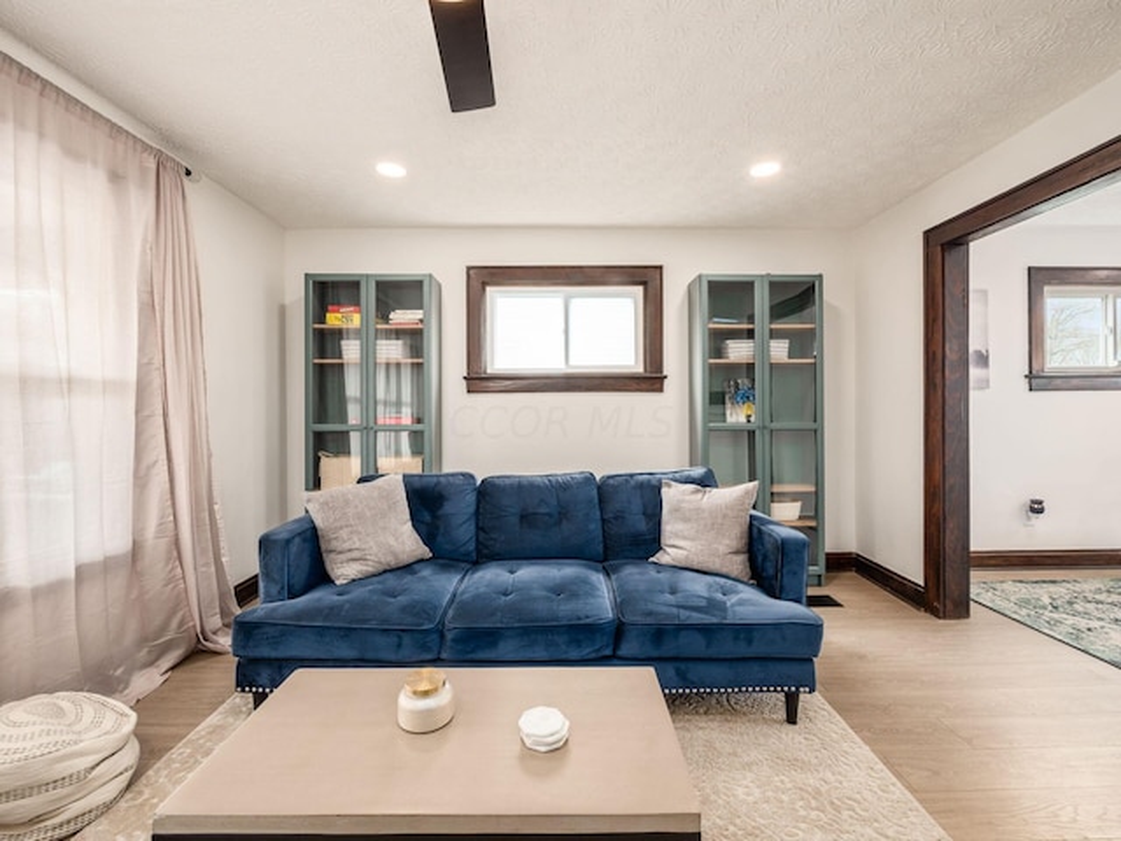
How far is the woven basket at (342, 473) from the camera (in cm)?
343.3
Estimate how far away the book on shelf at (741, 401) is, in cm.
350.0
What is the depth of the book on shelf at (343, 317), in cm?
340.4
